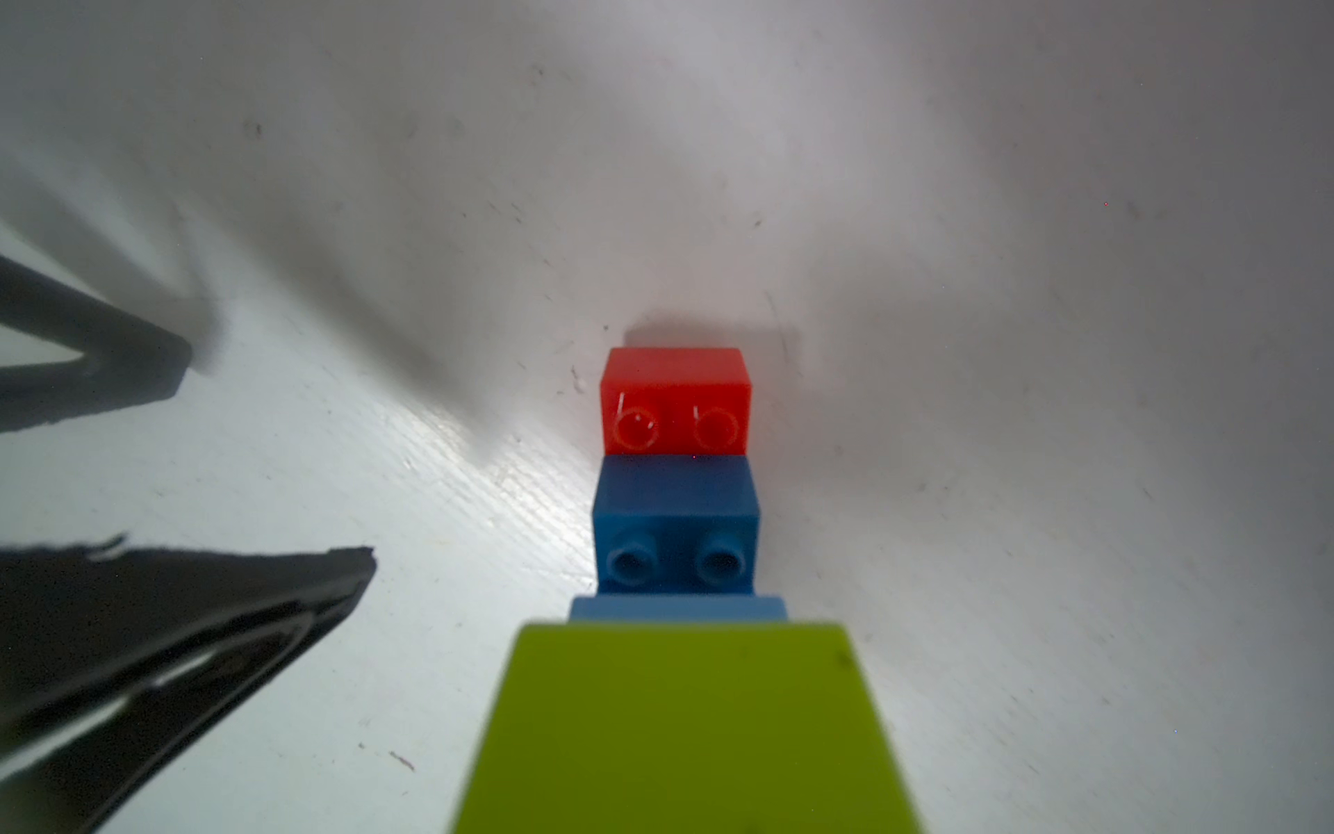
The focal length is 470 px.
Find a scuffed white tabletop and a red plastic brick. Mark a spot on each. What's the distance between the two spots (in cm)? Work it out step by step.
Scuffed white tabletop: at (1011, 361), depth ~ 11.7 cm
Red plastic brick: at (674, 393), depth ~ 9.2 cm
Gap in the image plane ~ 8.5 cm
Depth gap = 11.7 - 9.2 = 2.5 cm
Straight-line distance = sqrt(gap in the image plane**2 + depth gap**2) = sqrt(8.5**2 + 2.5**2) = 8.9 cm
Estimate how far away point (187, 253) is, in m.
0.106
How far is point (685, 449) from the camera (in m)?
0.095
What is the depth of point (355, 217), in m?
0.105
